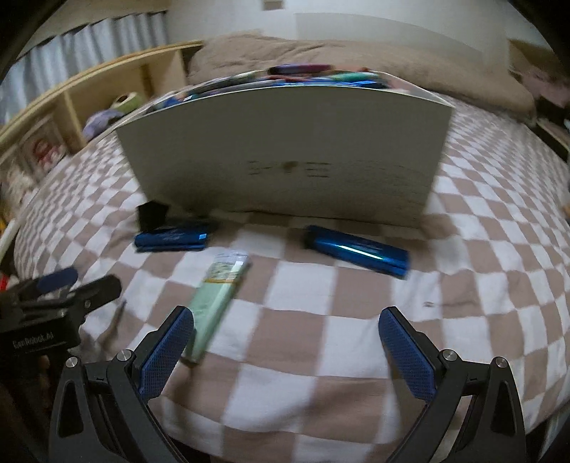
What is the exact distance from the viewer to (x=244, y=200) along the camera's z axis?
0.638 feet

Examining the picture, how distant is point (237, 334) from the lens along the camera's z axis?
0.385 ft

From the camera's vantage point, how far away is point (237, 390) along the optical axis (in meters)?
0.09

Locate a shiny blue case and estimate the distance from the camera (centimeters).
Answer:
(173,238), 16.9 centimeters

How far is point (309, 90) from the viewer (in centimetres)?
11.2

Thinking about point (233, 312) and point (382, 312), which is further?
point (233, 312)

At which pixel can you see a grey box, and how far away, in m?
[285, 153], 0.151 m

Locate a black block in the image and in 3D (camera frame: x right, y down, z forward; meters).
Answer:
(152, 216), at (-0.132, -0.028, 0.185)

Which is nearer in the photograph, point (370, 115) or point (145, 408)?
point (145, 408)

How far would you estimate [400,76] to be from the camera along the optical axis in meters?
0.65

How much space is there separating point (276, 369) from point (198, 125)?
174 millimetres

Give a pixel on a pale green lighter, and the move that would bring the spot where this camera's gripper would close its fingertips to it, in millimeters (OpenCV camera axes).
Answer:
[217, 299], offset (-43, -3, -4)

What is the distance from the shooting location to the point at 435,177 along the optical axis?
0.14 metres

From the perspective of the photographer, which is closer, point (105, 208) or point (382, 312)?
point (382, 312)

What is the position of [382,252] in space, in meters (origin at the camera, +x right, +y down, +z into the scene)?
(0.066, 0.006, 0.142)

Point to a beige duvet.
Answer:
(321,53)

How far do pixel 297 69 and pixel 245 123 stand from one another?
0.467 ft

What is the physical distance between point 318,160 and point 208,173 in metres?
0.10

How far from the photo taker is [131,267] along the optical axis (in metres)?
0.16

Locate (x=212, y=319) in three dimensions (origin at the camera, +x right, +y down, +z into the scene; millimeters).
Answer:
(-43, 43, 118)

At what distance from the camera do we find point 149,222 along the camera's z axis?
18.6 centimetres

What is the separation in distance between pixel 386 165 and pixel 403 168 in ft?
0.04
